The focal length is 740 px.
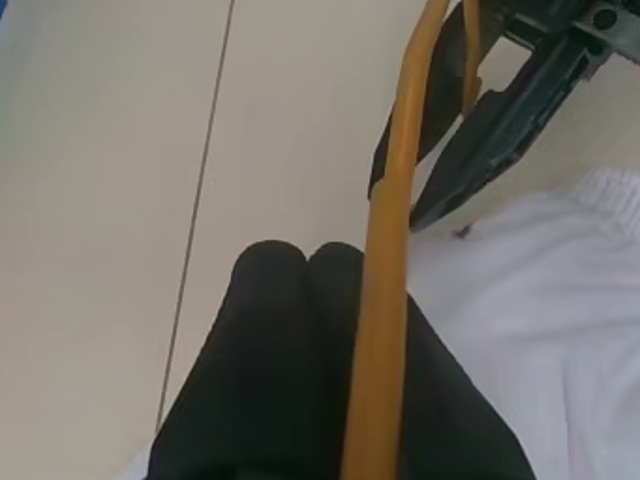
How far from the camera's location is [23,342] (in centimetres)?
39.0

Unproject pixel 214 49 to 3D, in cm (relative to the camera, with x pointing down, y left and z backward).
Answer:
(-12.0, 6.7, -45.8)

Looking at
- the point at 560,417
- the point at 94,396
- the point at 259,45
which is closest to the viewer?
the point at 560,417

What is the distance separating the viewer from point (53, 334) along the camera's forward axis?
38.4 cm

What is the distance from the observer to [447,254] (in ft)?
0.936

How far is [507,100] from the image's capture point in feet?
0.743

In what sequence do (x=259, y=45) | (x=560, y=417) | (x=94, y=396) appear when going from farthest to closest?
(x=259, y=45) → (x=94, y=396) → (x=560, y=417)

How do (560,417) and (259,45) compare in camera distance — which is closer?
(560,417)

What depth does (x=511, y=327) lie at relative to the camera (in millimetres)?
267

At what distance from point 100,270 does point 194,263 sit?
0.196ft

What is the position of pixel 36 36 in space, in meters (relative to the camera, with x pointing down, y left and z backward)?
(-0.160, 0.222, -0.553)

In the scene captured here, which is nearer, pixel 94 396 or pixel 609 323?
pixel 609 323

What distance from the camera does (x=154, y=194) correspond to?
16.19 inches

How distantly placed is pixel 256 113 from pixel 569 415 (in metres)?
0.241

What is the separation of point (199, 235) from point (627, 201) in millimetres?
203

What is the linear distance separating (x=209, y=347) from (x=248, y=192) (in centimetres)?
31.8

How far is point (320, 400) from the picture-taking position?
65 mm

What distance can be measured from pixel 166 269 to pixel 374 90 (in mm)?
143

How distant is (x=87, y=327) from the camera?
1.241ft

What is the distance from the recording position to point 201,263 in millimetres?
373

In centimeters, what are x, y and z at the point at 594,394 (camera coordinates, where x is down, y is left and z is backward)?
(5.0, -8.7, -24.8)

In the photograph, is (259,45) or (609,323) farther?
(259,45)

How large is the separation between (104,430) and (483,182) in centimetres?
21.3
